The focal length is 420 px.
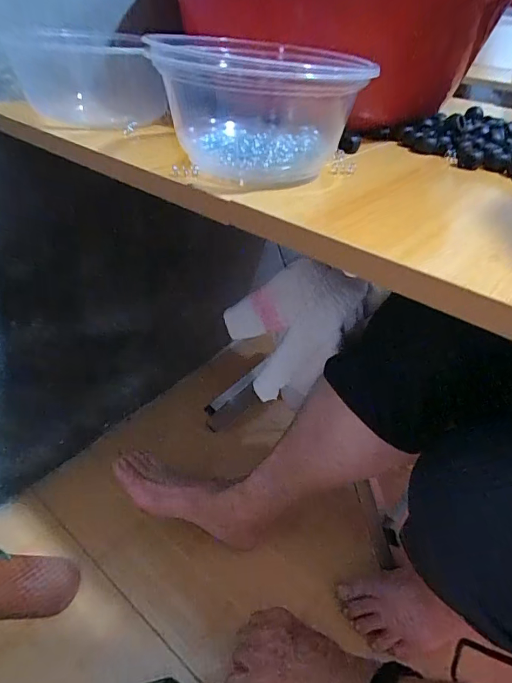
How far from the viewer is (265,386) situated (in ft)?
1.515

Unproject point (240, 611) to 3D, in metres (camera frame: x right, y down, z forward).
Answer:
(-0.020, 0.335, 0.517)

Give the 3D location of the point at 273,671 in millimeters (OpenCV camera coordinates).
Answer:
(16, 311, 391)

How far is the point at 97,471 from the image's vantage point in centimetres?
67.5

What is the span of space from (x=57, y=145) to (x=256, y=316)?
22.6 centimetres

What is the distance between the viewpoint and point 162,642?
48.8 centimetres

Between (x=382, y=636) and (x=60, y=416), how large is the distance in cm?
52.2

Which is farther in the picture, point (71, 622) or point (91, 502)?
point (91, 502)

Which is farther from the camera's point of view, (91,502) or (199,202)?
(91,502)

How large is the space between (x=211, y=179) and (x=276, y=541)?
48.9 centimetres

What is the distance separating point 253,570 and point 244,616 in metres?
0.053

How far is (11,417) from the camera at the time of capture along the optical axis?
21.88 inches

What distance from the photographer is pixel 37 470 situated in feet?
2.041

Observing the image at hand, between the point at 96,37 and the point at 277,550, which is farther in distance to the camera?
the point at 277,550

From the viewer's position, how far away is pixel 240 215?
23.5 centimetres

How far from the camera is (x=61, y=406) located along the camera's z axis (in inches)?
24.42

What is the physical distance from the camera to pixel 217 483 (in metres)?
0.544

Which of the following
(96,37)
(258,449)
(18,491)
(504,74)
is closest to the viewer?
(96,37)

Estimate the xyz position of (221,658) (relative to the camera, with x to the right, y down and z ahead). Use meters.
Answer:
(-0.039, 0.365, 0.478)

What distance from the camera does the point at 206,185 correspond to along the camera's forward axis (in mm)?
256

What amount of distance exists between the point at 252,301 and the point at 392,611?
41.8 cm

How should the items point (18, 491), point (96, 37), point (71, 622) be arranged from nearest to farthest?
1. point (96, 37)
2. point (71, 622)
3. point (18, 491)

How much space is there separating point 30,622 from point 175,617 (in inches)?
6.63
